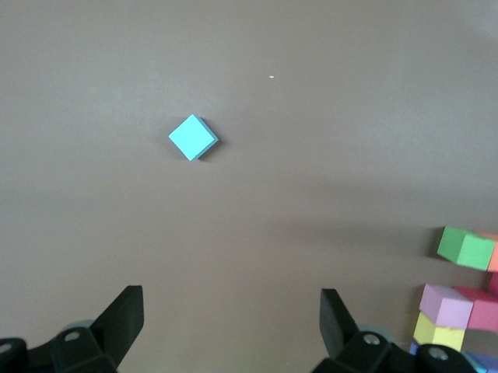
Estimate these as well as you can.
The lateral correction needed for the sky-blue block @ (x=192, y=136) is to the left.
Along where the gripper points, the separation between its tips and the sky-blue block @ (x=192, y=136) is 0.38 m.
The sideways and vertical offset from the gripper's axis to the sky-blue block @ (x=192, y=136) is 0.09 m left and 0.12 m up.
